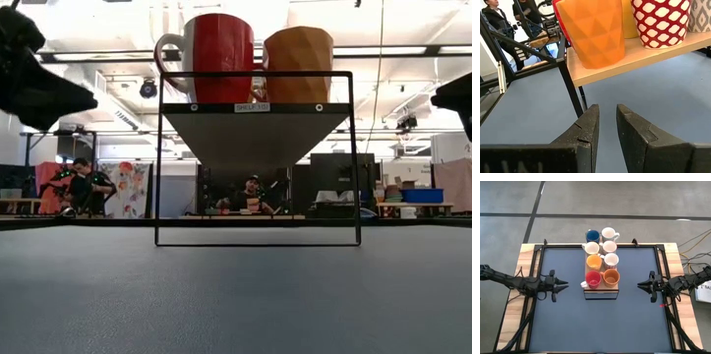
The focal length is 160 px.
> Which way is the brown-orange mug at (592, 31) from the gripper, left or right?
Left.
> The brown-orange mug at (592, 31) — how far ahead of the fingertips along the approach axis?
10.6 centimetres.
